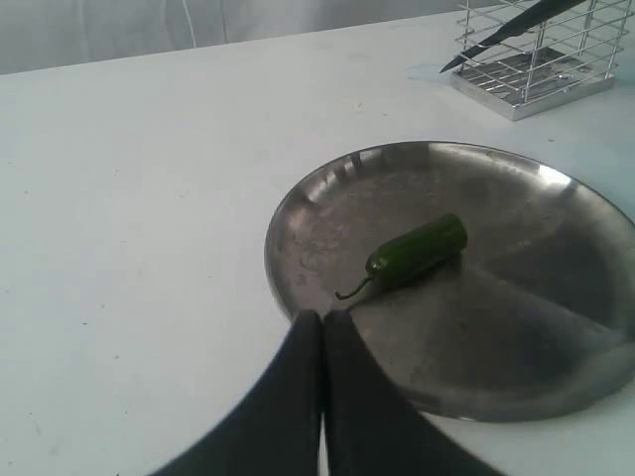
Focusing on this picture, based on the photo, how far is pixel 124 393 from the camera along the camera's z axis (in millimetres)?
259

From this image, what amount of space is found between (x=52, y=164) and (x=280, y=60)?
13.03 inches

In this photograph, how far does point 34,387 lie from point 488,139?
40.9 cm

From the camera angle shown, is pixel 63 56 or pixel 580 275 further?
pixel 63 56

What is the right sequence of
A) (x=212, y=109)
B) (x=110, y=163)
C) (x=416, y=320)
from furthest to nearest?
(x=212, y=109) → (x=110, y=163) → (x=416, y=320)

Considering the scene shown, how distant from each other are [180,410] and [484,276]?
200 millimetres

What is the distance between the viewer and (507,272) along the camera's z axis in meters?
0.320

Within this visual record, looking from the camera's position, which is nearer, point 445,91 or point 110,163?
point 110,163

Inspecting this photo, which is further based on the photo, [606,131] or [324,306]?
[606,131]

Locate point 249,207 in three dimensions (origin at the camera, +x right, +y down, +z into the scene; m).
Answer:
(-0.053, -0.007, 0.388)

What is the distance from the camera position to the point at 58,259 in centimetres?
34.6

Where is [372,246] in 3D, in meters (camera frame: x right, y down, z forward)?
(0.040, 0.021, 0.344)

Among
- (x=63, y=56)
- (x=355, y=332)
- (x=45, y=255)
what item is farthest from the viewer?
(x=63, y=56)

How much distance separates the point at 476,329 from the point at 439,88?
0.360m

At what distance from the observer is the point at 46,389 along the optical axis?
0.858 ft

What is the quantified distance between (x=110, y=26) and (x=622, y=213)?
65.4cm

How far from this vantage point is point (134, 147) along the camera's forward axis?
47.8cm

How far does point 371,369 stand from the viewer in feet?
0.289

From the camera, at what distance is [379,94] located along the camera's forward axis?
0.561 meters

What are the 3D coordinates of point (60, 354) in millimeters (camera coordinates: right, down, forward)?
(-145, 79, 280)

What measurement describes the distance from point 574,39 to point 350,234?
0.522 m

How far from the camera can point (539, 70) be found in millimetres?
584

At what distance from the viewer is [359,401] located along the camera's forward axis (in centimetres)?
7.8
